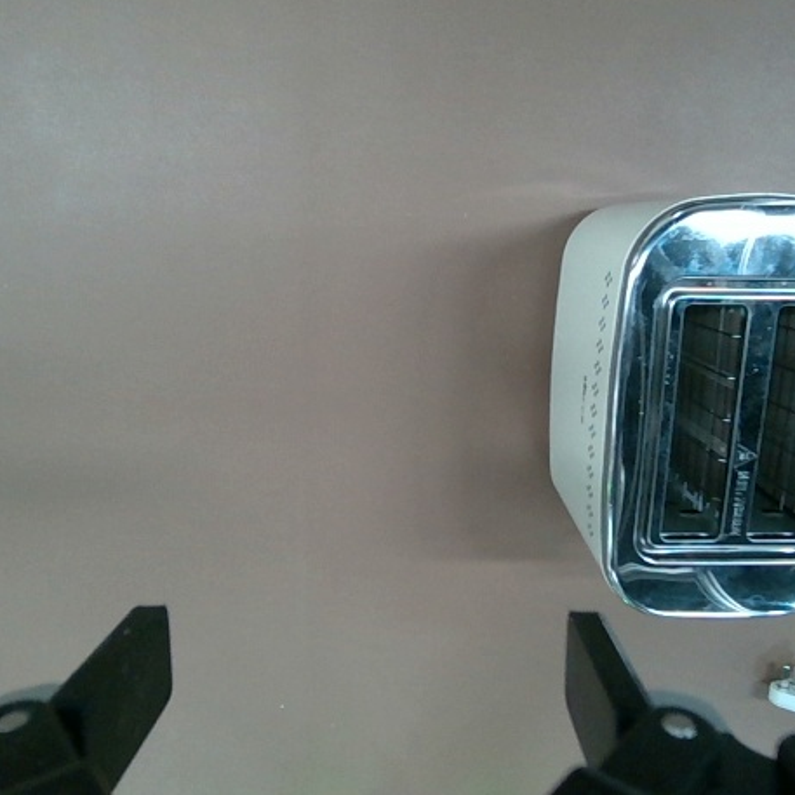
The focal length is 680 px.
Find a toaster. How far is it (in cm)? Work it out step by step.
Pixel: (721, 329)
Edge pixels: (698, 614), (734, 196)
Span in pixels = √((734 − 698)² + (614 − 196)²) = 420 px
Actual span ≈ 24.2 cm
Depth = focal length × actual span ÷ span in pixels = 680 × 24.2 ÷ 420 = 39.2 cm
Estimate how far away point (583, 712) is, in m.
0.134
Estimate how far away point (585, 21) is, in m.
0.493
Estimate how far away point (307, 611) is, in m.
0.595
